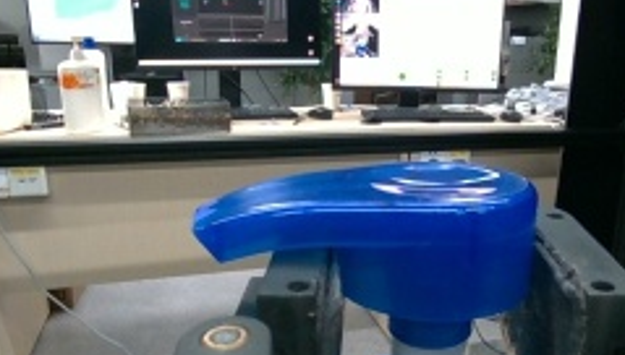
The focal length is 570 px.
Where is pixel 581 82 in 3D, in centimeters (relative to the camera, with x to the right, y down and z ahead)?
(65.2, -23.2, 131.8)

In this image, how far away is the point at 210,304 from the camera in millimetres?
2226

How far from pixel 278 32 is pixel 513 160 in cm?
88.1

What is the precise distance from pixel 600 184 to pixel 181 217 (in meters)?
1.13

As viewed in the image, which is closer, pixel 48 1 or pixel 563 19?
pixel 563 19

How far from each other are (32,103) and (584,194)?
1567mm

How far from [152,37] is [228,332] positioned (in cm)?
189.8

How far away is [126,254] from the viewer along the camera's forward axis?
1.62 metres

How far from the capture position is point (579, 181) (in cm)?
140.1

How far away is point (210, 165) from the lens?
1.61 m

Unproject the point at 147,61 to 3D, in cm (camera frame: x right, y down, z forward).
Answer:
(-50.7, -36.1, 186.5)

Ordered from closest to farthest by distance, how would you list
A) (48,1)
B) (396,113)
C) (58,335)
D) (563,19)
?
1. (396,113)
2. (58,335)
3. (563,19)
4. (48,1)

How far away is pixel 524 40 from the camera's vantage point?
490.8 cm

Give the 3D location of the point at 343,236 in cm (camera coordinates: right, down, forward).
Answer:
(0.5, 0.9, 8.4)

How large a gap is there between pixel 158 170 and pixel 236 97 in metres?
0.52

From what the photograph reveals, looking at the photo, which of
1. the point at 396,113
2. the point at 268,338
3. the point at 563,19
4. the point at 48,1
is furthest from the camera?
the point at 48,1

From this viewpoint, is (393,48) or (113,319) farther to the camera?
(113,319)

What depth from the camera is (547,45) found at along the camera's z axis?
4.81 m

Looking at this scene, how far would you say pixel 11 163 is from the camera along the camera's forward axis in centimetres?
102.6

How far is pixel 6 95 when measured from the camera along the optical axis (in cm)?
151.1

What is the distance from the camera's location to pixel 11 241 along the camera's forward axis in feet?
5.07

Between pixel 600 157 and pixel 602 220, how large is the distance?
0.17m

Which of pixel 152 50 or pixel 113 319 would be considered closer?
pixel 152 50
